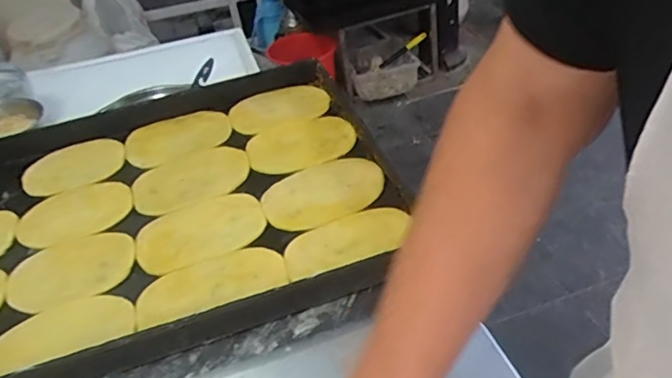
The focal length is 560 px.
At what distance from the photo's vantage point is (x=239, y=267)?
56.4 cm

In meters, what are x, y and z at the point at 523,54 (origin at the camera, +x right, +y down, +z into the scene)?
(0.114, -0.082, 0.338)

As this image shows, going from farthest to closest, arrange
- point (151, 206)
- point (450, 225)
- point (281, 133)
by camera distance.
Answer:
point (281, 133) → point (151, 206) → point (450, 225)

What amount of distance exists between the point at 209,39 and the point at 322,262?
872mm

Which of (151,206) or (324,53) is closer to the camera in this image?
(151,206)

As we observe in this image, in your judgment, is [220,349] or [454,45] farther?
[454,45]

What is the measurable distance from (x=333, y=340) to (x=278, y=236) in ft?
0.473

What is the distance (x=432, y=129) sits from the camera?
2265mm

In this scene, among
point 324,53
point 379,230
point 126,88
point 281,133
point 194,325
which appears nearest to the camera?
point 194,325

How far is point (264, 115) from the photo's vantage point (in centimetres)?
77.5

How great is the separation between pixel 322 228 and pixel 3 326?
0.326 metres

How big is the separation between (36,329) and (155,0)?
6.150 ft

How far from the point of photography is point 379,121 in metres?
2.254

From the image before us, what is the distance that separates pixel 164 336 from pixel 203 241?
142mm

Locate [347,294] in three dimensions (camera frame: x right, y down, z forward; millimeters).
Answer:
(11, 100, 527)

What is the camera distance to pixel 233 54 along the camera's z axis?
111.7 cm

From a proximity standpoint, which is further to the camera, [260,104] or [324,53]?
[324,53]

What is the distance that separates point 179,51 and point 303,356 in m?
0.911

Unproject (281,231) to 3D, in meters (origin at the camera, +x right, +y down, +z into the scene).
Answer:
(-0.059, 0.046, 0.607)

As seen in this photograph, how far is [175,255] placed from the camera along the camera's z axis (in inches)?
22.99

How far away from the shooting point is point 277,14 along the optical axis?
2.314 m

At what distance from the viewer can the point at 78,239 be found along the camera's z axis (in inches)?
24.51

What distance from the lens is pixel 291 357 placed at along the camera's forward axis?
0.488 m
